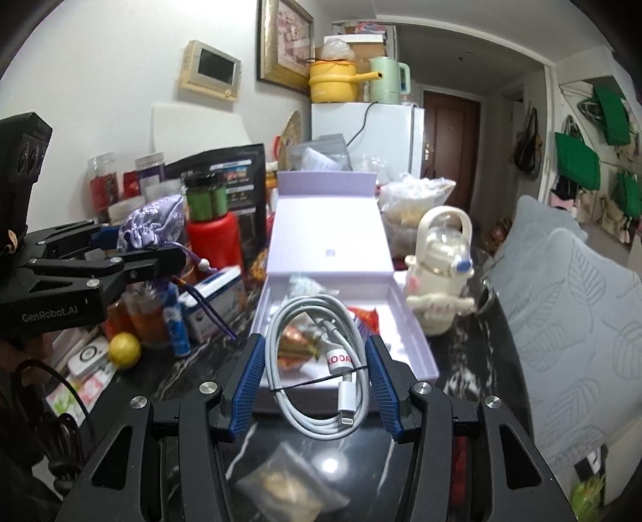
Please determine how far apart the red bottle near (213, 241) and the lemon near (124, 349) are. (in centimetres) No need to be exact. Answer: 23 centimetres or so.
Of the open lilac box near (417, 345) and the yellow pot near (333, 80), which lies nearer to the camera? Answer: The open lilac box, I think.
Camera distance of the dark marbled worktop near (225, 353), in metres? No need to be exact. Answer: Looks like 0.34 metres.
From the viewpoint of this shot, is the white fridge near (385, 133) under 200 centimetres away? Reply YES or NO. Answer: YES.
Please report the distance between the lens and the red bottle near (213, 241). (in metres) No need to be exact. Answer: Its depth is about 0.39 metres.
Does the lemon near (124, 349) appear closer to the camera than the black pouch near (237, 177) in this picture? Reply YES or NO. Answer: YES.
